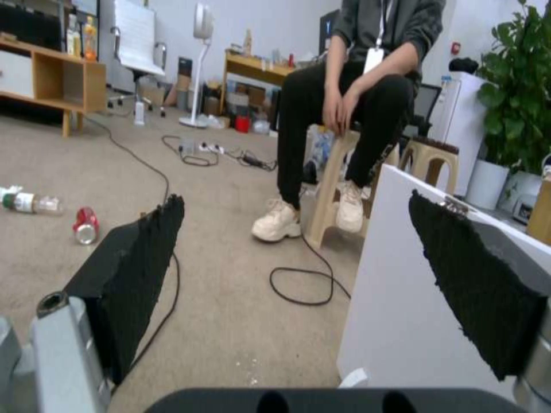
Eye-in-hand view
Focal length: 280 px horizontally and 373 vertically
- farther of the spot at pixel x=236, y=228 and the spot at pixel x=19, y=101: The spot at pixel x=19, y=101
- 3D distance between the spot at pixel x=57, y=54 and the spot at pixel x=320, y=264: 1.86 m
- more distant of the spot at pixel x=487, y=151 / the spot at pixel x=96, y=167: The spot at pixel x=487, y=151
